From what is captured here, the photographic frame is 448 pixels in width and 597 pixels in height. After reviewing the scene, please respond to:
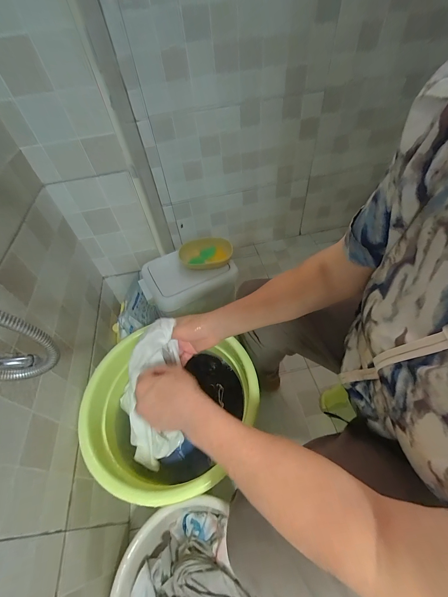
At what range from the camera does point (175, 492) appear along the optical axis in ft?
1.356

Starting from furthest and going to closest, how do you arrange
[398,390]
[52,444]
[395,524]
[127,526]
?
[127,526] → [52,444] → [398,390] → [395,524]

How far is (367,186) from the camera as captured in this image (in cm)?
123.5

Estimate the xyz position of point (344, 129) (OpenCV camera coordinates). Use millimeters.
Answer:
(483, -678, 1012)

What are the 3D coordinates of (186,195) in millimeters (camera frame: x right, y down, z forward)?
(-154, -421, 1034)

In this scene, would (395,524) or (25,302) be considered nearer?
(395,524)

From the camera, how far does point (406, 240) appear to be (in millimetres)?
258

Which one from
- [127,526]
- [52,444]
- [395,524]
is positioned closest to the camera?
[395,524]

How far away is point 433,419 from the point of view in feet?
0.741

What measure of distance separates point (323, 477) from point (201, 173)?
3.330 ft

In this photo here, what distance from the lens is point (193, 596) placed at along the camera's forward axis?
0.466 m

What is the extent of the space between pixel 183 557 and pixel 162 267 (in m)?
0.651

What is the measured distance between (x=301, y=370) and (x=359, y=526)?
0.676 metres

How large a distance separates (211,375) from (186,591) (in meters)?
0.389

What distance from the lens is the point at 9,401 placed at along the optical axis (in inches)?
14.17

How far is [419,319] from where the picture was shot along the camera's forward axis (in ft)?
0.803

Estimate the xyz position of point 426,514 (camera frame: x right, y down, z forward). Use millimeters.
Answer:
(161, 172, 201)

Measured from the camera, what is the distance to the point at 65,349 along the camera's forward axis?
518mm

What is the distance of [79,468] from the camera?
477mm

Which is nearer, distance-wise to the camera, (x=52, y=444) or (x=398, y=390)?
(x=398, y=390)

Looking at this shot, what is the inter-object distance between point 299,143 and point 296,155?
4.4 centimetres

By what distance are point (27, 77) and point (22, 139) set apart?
0.114 meters

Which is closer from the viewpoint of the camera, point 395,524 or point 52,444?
point 395,524
